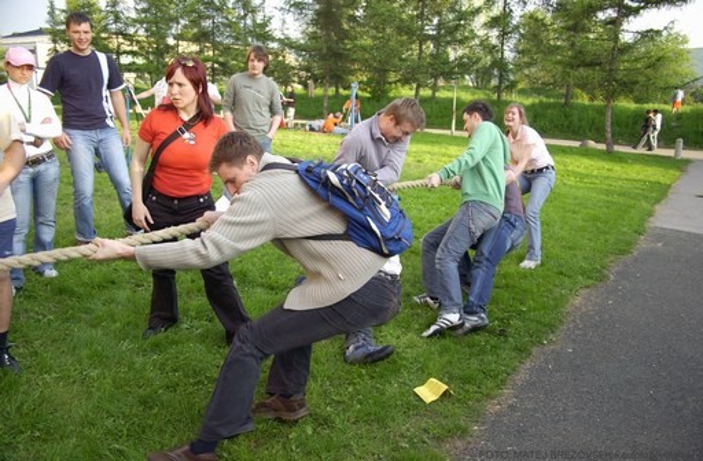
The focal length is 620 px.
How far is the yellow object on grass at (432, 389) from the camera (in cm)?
409.8
